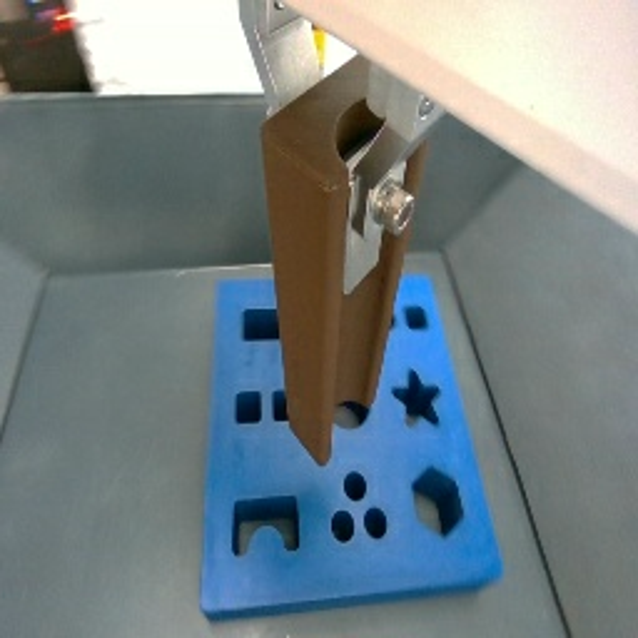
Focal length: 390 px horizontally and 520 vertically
far object the spot at pixel (392, 385) vs the spot at pixel (272, 579): the spot at pixel (392, 385)
est. distance the spot at pixel (272, 579) to the spot at pixel (170, 290): 11 in
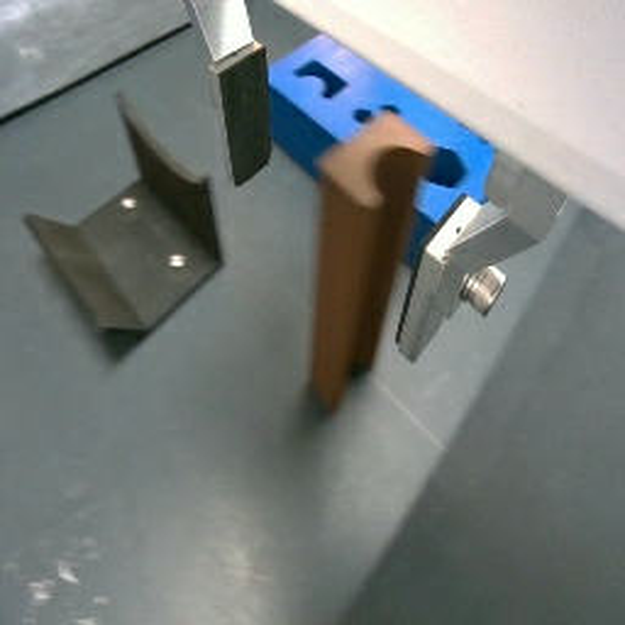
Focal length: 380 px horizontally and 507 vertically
far object the spot at pixel (455, 504) vs the spot at pixel (174, 76): the spot at pixel (174, 76)
est. distance the spot at pixel (174, 76) to the spot at pixel (247, 428): 14 in
